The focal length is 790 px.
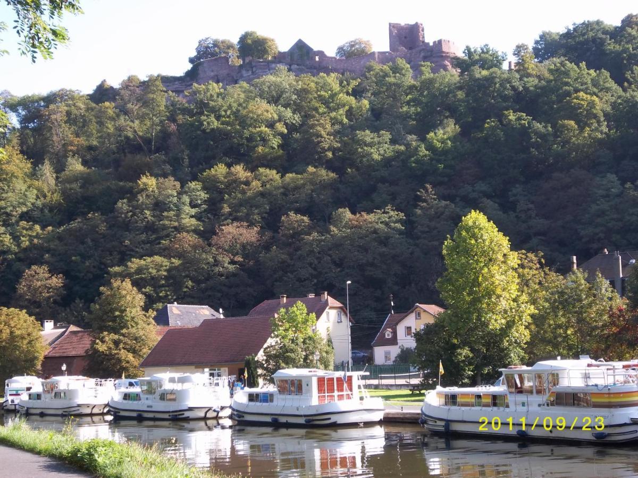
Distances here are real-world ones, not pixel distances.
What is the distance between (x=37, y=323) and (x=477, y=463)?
4943 centimetres

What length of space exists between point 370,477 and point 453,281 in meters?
17.9

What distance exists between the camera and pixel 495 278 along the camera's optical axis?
38312mm

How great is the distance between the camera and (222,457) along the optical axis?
2770 centimetres

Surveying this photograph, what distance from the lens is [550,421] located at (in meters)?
28.7

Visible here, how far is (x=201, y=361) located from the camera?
55.4m

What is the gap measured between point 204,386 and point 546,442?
21547 millimetres

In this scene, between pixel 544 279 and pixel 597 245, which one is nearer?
pixel 544 279

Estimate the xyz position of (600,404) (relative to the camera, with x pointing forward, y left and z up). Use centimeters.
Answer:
(2753, -982, -578)

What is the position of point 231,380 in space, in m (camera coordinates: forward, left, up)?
(50.69, 5.65, -9.07)

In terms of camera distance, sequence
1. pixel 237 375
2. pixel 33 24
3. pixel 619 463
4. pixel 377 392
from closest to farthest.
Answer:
pixel 33 24 < pixel 619 463 < pixel 377 392 < pixel 237 375

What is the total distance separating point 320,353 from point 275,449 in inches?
747

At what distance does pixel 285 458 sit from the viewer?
27.4 m

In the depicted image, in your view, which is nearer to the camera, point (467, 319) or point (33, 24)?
point (33, 24)

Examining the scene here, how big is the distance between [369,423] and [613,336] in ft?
38.2

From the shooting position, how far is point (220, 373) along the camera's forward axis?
5412cm

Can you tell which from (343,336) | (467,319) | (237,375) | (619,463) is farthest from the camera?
(343,336)

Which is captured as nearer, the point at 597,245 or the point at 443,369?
the point at 443,369

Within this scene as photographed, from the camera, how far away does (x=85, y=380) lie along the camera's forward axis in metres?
50.7

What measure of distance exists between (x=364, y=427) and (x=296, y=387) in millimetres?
4816

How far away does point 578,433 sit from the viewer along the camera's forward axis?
27.9 m

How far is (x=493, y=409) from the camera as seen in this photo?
3091cm

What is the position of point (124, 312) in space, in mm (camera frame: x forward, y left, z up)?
(58594, 14466, -5467)
